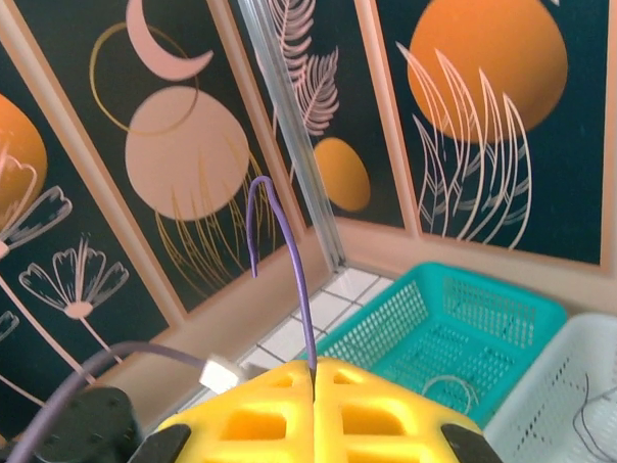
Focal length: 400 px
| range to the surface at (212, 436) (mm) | 61 |
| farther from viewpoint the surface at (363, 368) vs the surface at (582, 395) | surface at (363, 368) |
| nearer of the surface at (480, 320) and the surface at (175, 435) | surface at (175, 435) |
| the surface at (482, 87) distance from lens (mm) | 585 |
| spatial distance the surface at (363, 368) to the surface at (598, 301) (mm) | 384 |
